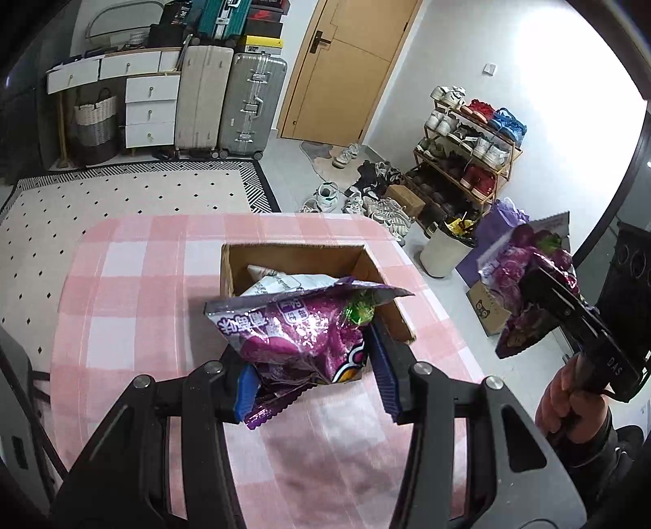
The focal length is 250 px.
Q: Camera-to-spot at pixel x=287, y=206 range (centimeters)?
A: approximately 171 cm
Q: what depth is the purple snack bag at x=301, y=330 at
Measure in centimeters.
A: approximately 9 cm
Q: What's the camera's distance to the spot at pixel x=245, y=119 (centimeters)?
A: approximately 176 cm
Q: Relative to the pink checked table at x=143, y=285, how far back does the spot at pixel x=495, y=362 sit (centimeters)?
A: approximately 92 cm
Q: Could you work out the distance between the pink checked table at x=143, y=285 and the purple snack bag at x=301, y=330 (centimeters)?
A: approximately 42 cm
Q: I want the one farther from the camera, the spot at pixel x=203, y=88 or the spot at pixel x=379, y=250.
A: the spot at pixel x=203, y=88
